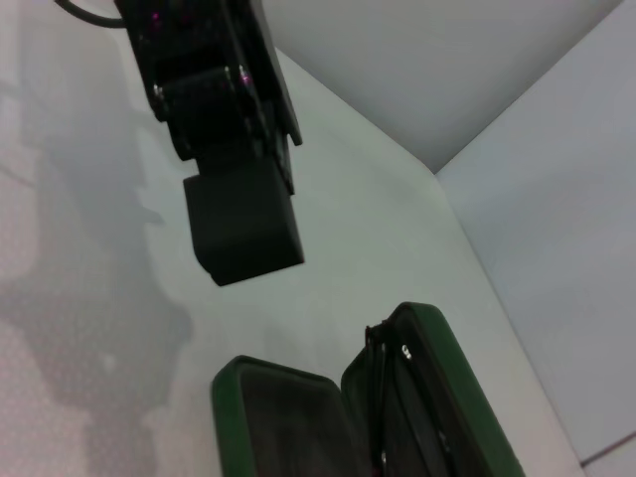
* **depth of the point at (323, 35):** 61.7 cm
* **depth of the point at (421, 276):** 55.6 cm
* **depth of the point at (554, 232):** 59.1 cm
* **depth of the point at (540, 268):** 59.1 cm
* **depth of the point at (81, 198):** 29.2 cm
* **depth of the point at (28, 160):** 28.2 cm
